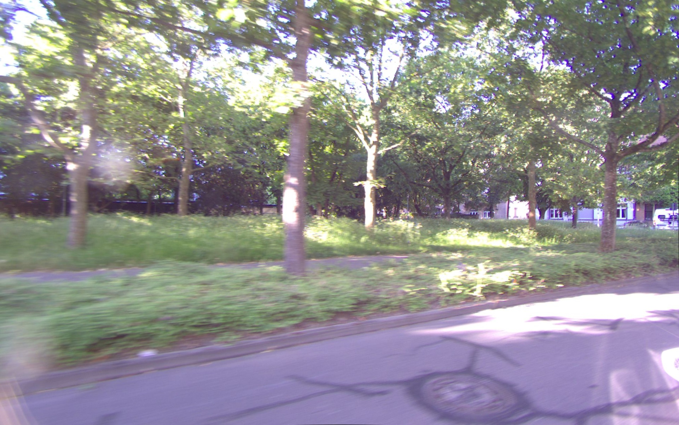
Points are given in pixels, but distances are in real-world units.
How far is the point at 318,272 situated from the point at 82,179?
7.74 m

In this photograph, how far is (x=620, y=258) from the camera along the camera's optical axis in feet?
31.5

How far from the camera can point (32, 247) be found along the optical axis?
28.6 feet

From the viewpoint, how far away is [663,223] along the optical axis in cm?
2688

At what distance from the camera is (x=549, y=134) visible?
41.6 ft

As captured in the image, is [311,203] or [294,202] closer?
[294,202]

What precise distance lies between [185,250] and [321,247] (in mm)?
4015

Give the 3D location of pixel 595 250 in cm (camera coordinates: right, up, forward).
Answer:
(807, -107, 1108)

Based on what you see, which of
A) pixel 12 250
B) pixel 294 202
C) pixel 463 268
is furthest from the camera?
pixel 12 250

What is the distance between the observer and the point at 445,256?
8199mm

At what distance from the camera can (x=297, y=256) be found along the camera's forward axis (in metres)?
6.05

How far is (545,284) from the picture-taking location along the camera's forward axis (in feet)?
24.9

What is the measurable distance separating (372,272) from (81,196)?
8.31 m

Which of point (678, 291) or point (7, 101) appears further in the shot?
point (7, 101)

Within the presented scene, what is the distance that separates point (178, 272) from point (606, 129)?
13.8 metres

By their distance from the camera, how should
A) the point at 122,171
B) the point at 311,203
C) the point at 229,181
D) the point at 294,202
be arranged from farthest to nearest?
1. the point at 229,181
2. the point at 311,203
3. the point at 122,171
4. the point at 294,202

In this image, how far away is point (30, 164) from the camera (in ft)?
67.0

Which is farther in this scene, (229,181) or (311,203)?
(229,181)

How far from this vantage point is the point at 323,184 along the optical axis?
17.9 metres

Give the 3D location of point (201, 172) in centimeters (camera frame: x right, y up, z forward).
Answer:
(-957, 279, 2376)

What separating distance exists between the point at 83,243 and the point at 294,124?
7.49m

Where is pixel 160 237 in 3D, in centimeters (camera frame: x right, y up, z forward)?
(-528, -63, 1011)

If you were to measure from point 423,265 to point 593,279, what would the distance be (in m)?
4.60
